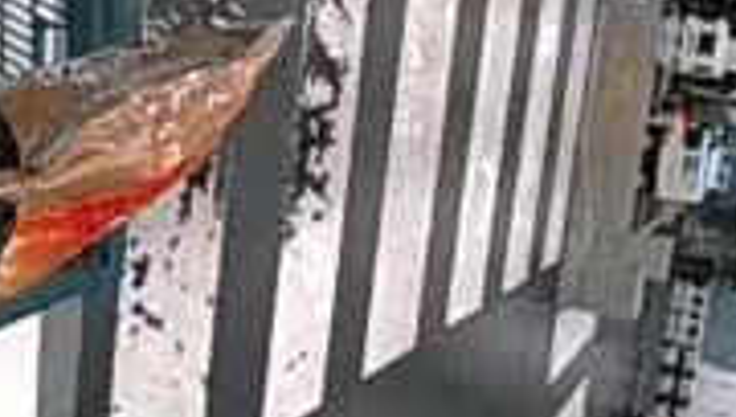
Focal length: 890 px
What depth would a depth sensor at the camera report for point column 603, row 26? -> Approximately 6.35m.
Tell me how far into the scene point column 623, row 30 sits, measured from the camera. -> Roughly 6.74m from the viewpoint.
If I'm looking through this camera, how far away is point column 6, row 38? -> I'd say 0.51m.
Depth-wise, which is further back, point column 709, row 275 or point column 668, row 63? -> The farther one is point column 709, row 275.
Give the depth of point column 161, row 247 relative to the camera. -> Roughly 2.07m.
